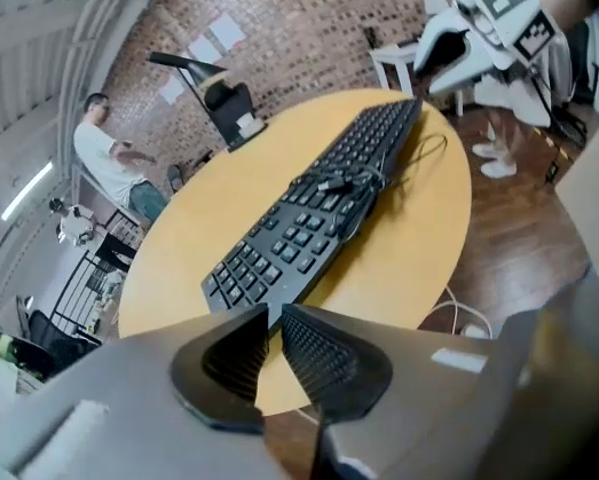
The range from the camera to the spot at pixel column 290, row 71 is 111.8 centimeters.
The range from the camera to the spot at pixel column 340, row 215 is 16.1 centimeters.
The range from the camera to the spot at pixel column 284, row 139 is 44.0 centimeters.
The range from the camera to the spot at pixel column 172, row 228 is 45.2 centimeters.
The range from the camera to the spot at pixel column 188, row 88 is 116.8 centimeters.
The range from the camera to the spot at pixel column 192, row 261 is 28.3 centimeters.
